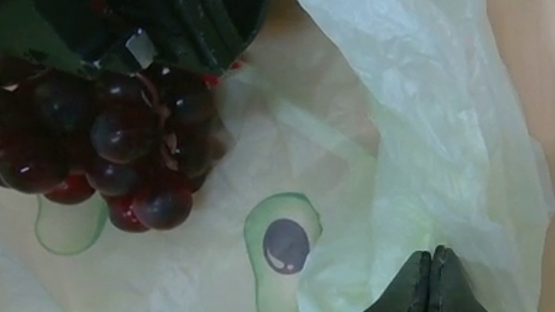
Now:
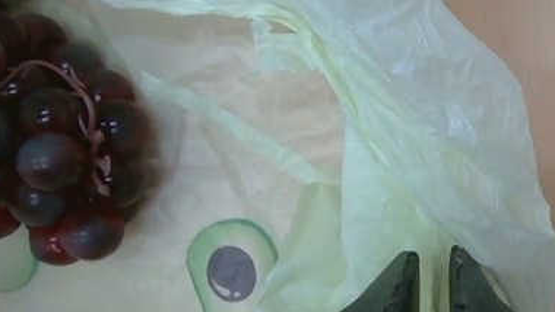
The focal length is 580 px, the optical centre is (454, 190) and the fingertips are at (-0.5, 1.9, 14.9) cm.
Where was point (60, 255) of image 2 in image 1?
[135, 224]
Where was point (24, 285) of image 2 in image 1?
[87, 247]
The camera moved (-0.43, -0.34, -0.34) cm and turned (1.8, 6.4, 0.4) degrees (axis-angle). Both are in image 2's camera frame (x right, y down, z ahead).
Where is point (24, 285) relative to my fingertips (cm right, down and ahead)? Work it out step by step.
Match in image 1: (87, 247)
Lens distortion: too large to triangulate
Depth ≈ 24.9 cm
Right of the camera ≈ -18.8 cm
Down from the camera ≈ 4.1 cm
Offset = (right, down, depth) − fingertips = (-18.8, 4.1, 24.9) − (-0.5, 1.9, 14.9) = (-18.3, 2.2, 10.0) cm
Would the fingertips close on that exact spot? no
